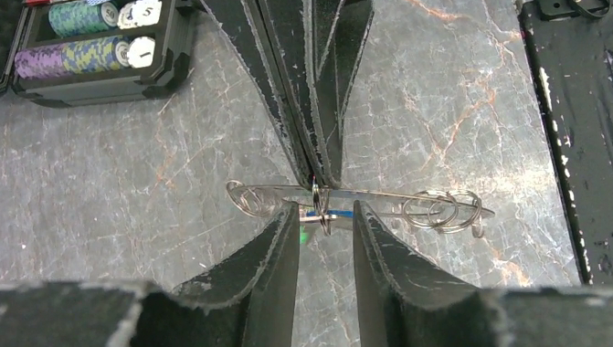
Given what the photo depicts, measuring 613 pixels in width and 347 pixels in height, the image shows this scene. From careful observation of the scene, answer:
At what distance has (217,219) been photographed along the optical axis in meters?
0.421

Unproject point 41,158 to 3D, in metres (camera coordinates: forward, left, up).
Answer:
(0.505, 0.327, 0.019)

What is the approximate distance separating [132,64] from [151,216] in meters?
0.170

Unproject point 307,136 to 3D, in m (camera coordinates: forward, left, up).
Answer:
(0.125, 0.000, 0.012)

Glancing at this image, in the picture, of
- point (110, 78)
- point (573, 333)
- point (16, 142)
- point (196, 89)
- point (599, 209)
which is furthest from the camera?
point (16, 142)

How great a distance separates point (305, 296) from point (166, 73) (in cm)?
27.3

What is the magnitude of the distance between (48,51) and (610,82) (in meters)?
0.584

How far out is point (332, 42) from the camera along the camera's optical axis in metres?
0.141

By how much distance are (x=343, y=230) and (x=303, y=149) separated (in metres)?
0.262

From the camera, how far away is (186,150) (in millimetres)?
453

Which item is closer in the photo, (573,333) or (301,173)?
(573,333)

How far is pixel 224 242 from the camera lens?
0.413 meters

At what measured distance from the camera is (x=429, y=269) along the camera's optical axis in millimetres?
85

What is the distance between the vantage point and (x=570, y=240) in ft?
1.091

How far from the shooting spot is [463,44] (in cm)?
39.8

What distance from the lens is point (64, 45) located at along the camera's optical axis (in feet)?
1.469

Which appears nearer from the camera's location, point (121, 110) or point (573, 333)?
point (573, 333)

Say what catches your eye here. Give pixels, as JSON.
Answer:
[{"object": "green key", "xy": [304, 235]}, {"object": "blue key", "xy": [343, 212]}]
